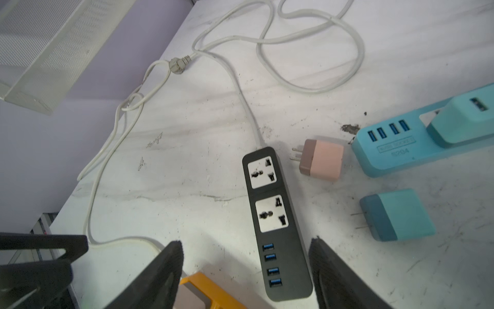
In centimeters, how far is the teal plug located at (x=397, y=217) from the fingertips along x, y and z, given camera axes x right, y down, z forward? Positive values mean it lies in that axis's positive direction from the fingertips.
14.8, 1.1, 7.2
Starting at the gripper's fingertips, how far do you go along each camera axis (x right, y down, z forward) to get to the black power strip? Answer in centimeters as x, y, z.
4.2, 5.1, 9.7
